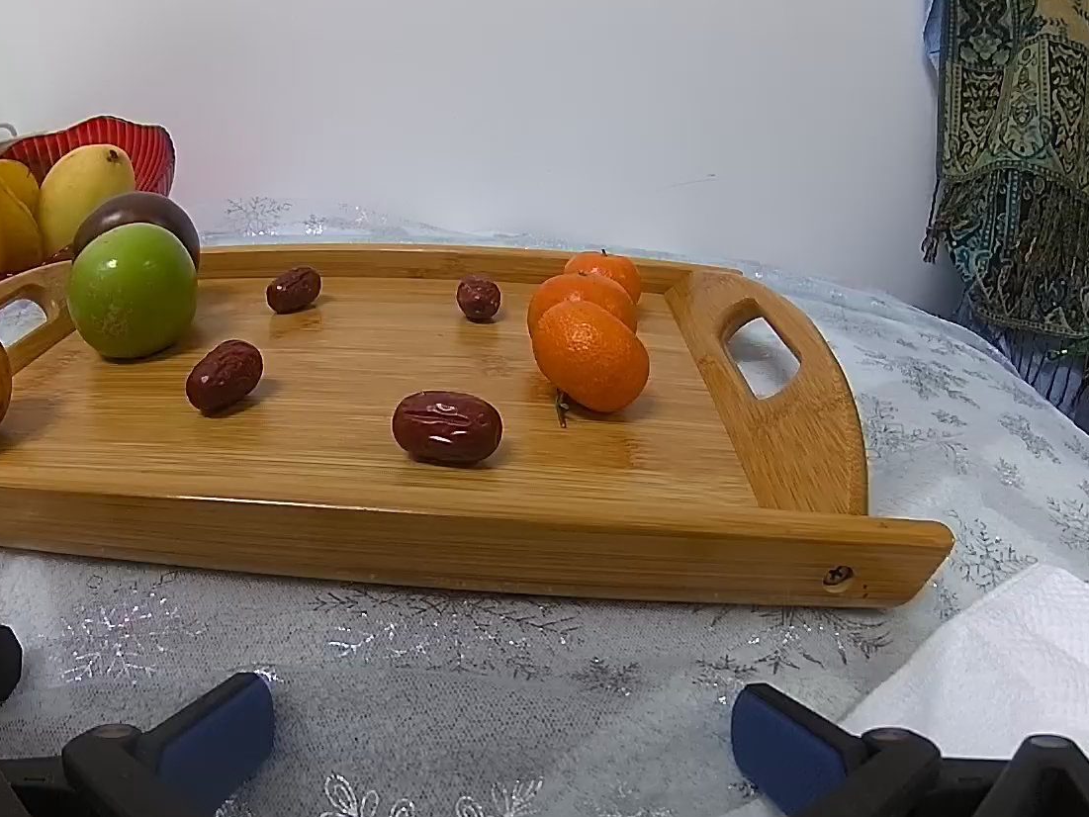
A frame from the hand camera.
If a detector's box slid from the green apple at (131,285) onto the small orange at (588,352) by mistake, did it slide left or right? right
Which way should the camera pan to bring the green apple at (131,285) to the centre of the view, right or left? left
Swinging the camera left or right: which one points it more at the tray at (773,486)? right
